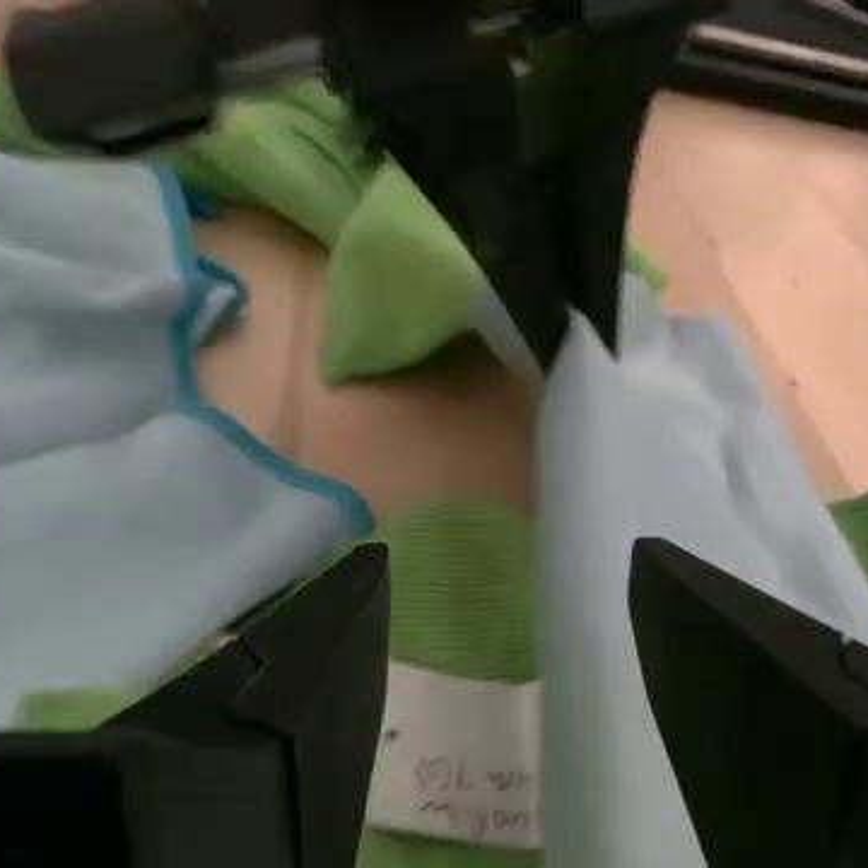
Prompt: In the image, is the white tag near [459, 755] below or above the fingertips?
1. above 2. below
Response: 2. below

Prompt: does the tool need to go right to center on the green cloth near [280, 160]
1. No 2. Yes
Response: 1. No

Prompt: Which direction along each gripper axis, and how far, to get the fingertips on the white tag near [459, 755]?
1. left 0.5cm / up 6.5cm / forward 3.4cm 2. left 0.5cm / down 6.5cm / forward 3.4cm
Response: 2. left 0.5cm / down 6.5cm / forward 3.4cm

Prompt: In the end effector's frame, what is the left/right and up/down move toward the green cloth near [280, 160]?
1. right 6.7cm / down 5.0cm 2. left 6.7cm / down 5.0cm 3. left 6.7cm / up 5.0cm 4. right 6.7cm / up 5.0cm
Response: 3. left 6.7cm / up 5.0cm

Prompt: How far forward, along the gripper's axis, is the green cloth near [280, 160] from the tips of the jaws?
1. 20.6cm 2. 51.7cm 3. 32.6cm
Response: 1. 20.6cm

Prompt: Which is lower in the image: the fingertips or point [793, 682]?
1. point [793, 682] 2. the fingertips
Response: 1. point [793, 682]

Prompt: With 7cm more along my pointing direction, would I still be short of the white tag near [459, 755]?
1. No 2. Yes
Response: 1. No

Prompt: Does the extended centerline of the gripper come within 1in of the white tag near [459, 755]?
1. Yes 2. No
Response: 2. No

